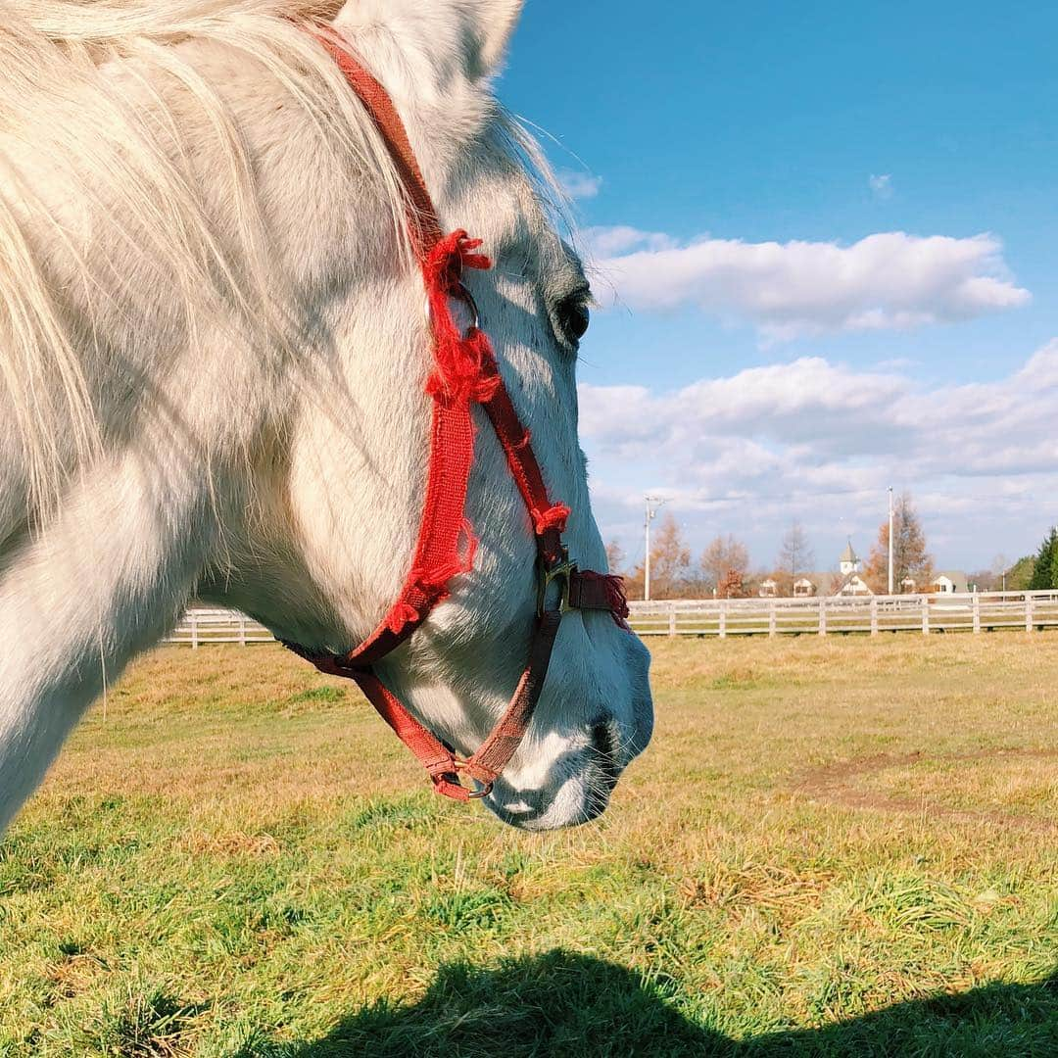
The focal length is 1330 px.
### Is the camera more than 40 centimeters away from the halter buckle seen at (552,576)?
Yes

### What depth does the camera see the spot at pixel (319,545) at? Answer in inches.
Roughly 31.4 inches

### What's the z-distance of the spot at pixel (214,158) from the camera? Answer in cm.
Roughly 75.1 centimeters

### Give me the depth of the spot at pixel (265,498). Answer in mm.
Roughly 785 millimeters

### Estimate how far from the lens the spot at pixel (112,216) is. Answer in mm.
Roughly 724 millimeters

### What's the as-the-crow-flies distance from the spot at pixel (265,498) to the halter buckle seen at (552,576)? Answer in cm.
Roughly 20.8 centimeters

